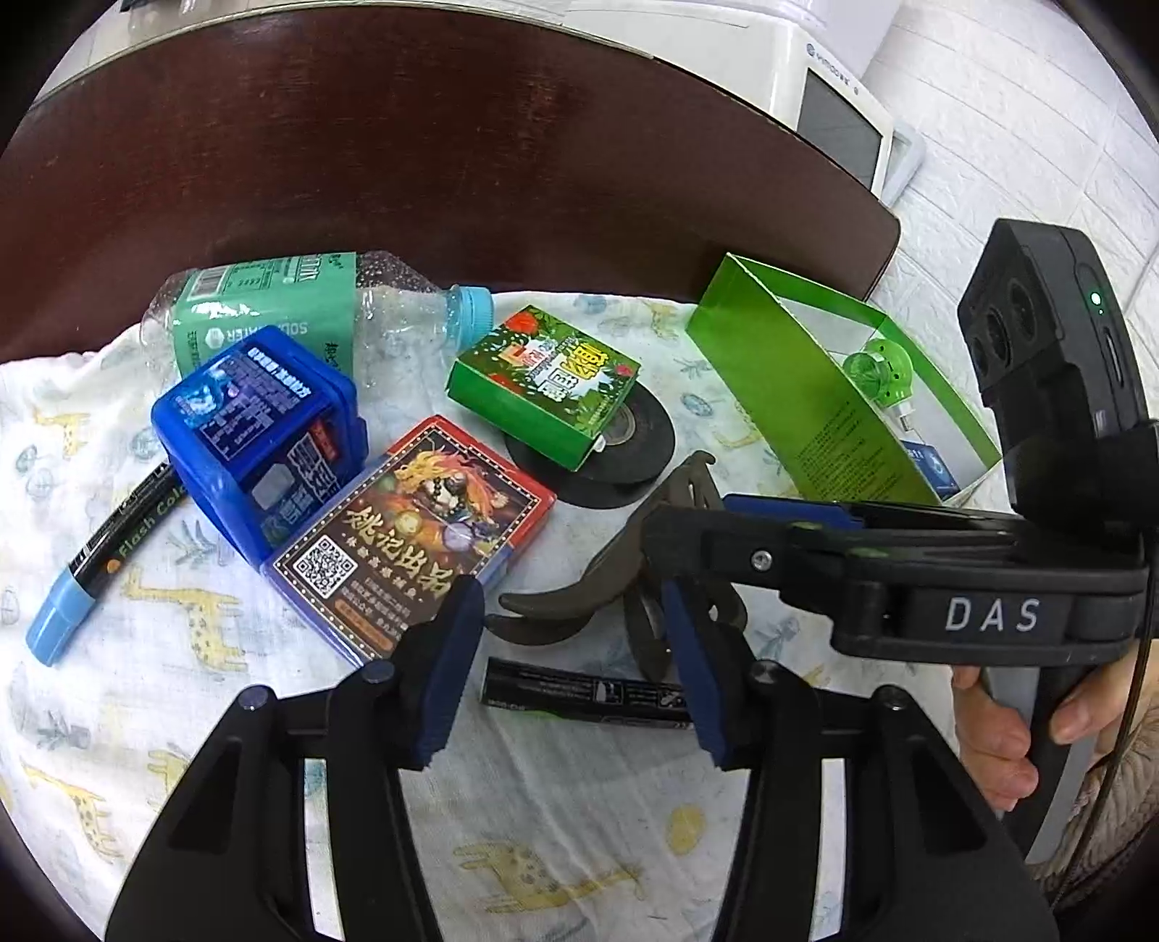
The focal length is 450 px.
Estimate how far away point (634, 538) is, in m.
0.129
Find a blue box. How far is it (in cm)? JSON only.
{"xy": [261, 428], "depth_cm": 9.2}
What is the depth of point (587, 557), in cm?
16.2
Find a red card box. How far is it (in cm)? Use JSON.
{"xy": [413, 530], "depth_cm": 12.9}
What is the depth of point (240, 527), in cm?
9.2
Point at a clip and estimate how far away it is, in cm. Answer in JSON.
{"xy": [573, 606], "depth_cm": 11.7}
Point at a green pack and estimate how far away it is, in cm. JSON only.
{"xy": [544, 377], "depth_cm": 16.0}
